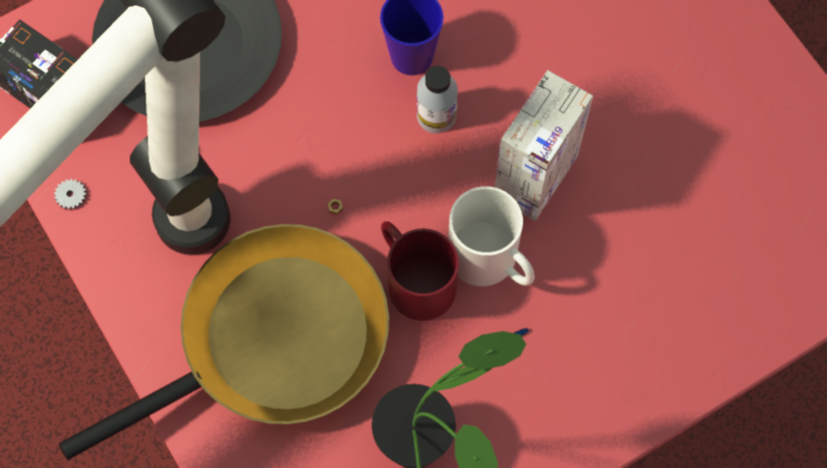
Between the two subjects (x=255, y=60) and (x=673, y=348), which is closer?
(x=673, y=348)

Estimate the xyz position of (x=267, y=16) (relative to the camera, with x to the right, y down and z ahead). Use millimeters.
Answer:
(-184, -275, 1912)

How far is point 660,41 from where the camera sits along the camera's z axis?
6.301 feet

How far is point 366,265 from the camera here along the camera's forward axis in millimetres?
1773

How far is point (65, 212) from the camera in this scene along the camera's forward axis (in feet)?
6.04

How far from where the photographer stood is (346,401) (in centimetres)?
171.6

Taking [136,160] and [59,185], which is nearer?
[136,160]

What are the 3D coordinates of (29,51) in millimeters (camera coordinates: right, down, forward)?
(-463, -221, 1832)

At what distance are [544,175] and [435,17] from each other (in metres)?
0.27

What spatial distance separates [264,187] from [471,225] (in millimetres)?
257

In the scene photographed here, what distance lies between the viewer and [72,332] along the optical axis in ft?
8.60

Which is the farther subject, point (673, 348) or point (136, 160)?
point (673, 348)

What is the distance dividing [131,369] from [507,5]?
2.156 ft

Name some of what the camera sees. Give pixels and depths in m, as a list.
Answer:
- pan (271, 331): 1.786 m
- mug (420, 271): 1.812 m

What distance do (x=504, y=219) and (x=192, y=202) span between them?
370 millimetres

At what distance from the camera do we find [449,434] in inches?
65.50

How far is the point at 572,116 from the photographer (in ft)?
5.55

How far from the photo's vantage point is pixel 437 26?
1846mm
